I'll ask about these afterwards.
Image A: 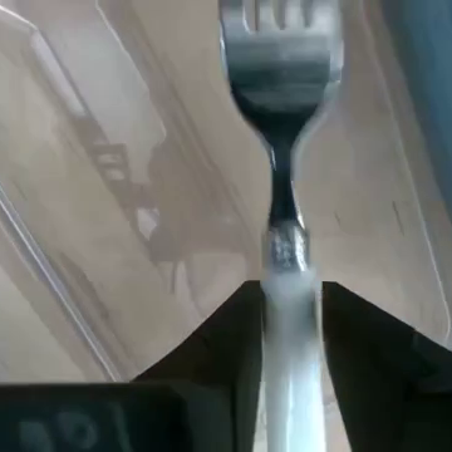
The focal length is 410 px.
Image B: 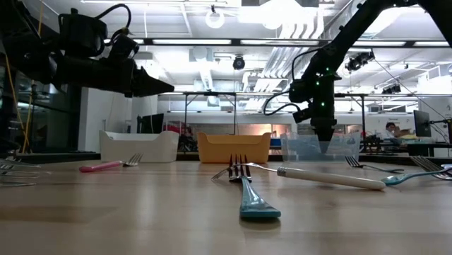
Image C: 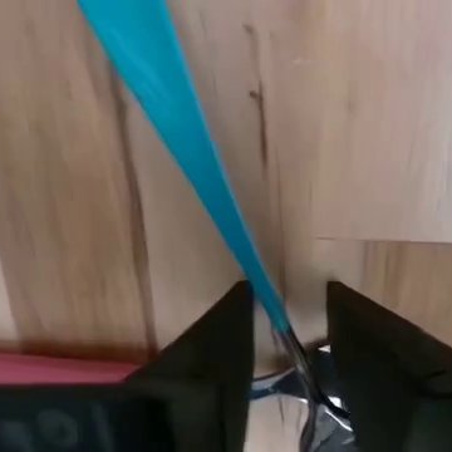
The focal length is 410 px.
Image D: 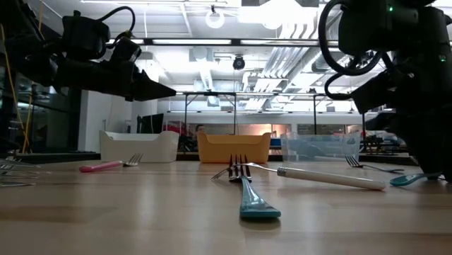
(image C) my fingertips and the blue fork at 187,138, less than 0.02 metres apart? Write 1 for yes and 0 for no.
0
